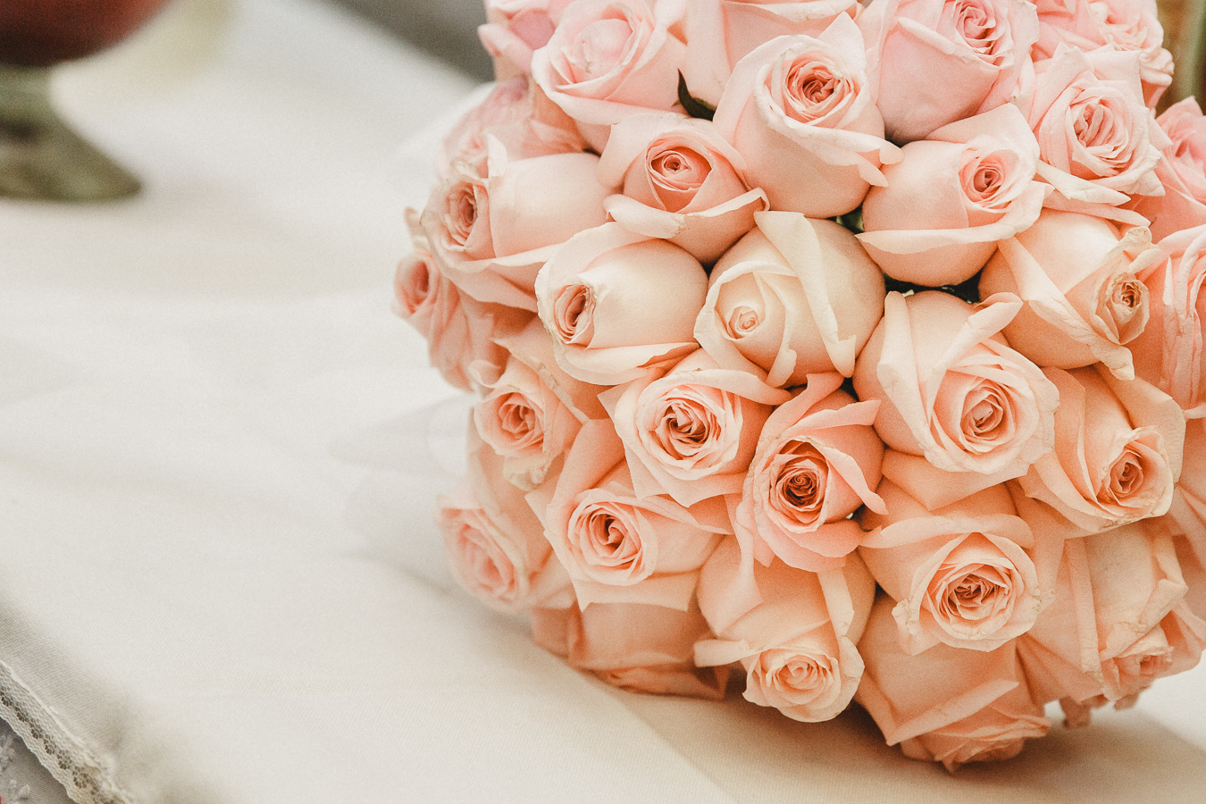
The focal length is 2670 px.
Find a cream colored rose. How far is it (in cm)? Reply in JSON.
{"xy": [791, 300], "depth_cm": 63.8}
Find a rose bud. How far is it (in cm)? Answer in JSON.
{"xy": [944, 43], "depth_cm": 64.1}
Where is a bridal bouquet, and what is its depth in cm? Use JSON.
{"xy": [858, 308], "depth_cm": 64.5}
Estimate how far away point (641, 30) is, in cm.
67.0
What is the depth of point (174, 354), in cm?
87.7
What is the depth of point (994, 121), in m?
0.647
